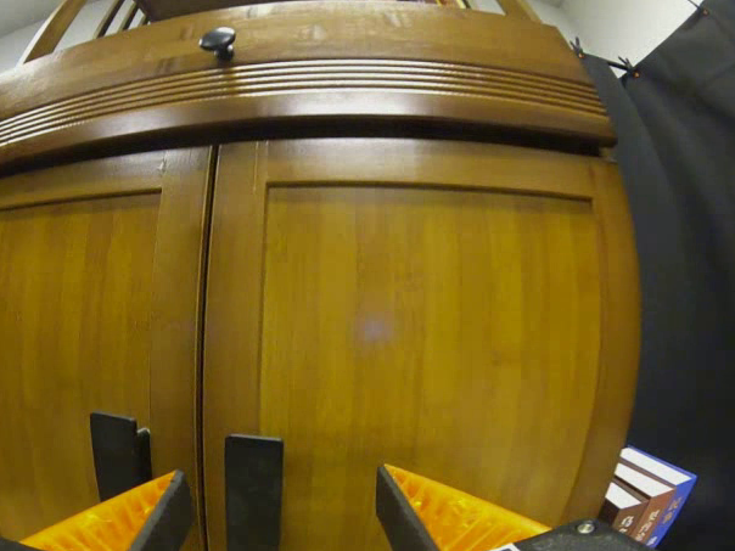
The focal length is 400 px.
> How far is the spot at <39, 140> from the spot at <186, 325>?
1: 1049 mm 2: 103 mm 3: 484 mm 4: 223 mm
4
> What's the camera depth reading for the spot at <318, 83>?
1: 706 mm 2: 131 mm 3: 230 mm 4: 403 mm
3
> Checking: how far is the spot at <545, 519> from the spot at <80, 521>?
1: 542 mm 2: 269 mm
2
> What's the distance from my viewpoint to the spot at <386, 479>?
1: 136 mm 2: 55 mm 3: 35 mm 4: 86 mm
1
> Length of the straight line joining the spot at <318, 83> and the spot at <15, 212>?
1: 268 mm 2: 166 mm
1
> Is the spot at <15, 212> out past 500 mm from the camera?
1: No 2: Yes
1
